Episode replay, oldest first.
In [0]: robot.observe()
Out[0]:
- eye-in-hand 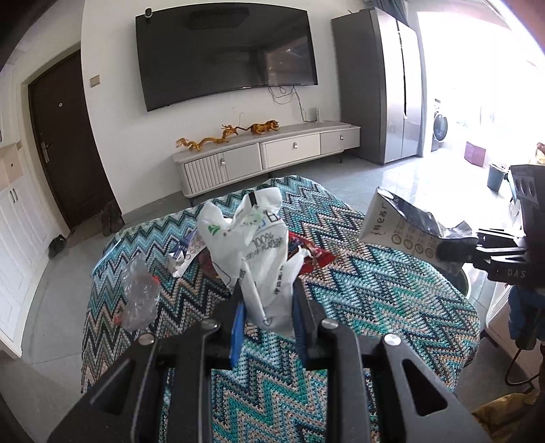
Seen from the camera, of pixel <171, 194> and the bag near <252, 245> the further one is pixel <171, 194>.
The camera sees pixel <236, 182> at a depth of 172.4cm.
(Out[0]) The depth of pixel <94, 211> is 173.1cm.
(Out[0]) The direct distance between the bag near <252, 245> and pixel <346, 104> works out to 244.3cm.
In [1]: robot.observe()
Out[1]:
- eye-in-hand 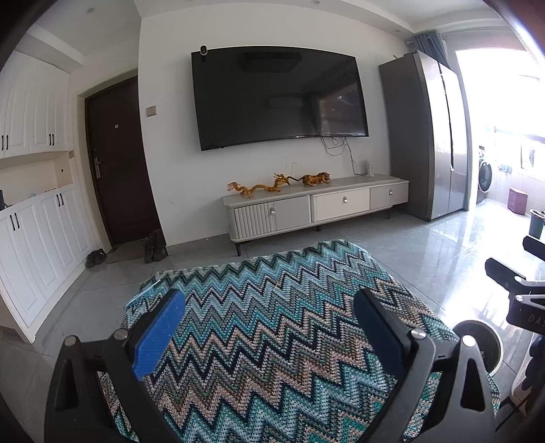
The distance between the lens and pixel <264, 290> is 43.4cm.
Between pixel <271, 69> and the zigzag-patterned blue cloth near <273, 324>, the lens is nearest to the zigzag-patterned blue cloth near <273, 324>.
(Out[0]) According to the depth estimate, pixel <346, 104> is 191.6cm from the camera.
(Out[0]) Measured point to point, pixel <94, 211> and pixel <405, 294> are 263.3cm apart.
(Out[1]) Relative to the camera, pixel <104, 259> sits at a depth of 176.8cm.
